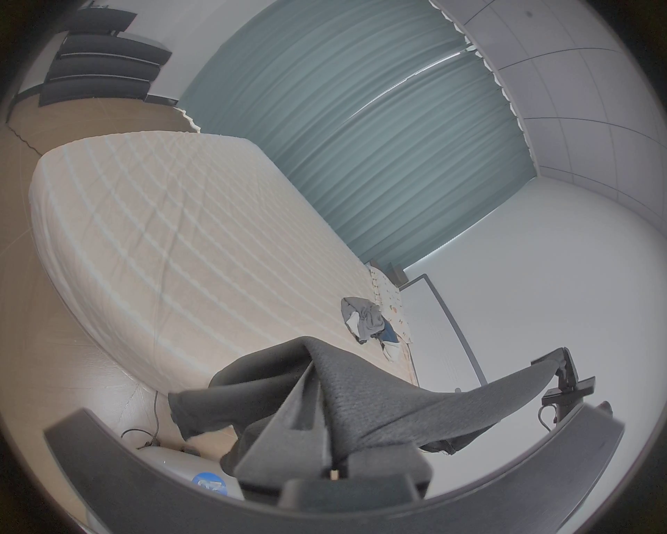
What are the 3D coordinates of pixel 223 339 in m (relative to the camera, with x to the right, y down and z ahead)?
(-0.243, 0.164, 0.349)

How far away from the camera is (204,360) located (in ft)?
0.948

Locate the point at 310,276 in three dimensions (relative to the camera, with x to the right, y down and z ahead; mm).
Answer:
(-102, 44, 814)

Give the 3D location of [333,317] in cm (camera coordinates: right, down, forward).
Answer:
(0.3, 22.2, 77.1)

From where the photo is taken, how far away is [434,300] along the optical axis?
1.480m

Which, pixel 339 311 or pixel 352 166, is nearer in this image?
pixel 339 311

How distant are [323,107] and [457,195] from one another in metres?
1.614

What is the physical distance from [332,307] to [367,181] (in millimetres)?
1354

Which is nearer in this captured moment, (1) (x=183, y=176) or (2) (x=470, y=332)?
(1) (x=183, y=176)

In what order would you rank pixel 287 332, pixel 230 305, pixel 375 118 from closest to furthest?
pixel 230 305 < pixel 287 332 < pixel 375 118

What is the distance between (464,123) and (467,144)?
0.218 meters

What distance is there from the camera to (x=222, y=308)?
38.8 cm

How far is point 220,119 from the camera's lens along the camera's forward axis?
52.58 inches

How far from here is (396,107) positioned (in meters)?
1.264

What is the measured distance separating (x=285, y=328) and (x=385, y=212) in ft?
5.355

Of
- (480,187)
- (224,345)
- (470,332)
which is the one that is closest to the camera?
(224,345)

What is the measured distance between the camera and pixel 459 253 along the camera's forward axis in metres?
1.652

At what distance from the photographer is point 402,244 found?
196.7 centimetres

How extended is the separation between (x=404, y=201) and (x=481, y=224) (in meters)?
0.985

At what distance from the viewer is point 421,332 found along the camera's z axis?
4.409ft

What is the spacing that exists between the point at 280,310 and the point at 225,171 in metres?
0.679

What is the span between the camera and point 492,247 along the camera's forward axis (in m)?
1.378

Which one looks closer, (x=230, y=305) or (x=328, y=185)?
(x=230, y=305)
